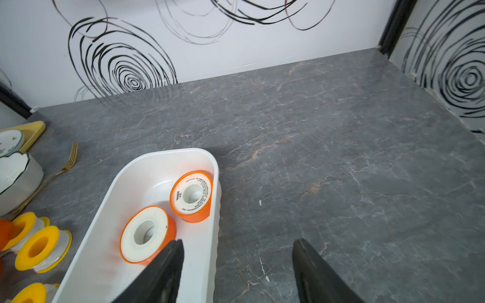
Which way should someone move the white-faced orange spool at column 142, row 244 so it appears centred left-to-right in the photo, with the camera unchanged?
Right.
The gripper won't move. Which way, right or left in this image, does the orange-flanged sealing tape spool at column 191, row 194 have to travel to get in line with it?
Right.
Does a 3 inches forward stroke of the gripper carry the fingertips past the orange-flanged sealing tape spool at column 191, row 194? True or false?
False.
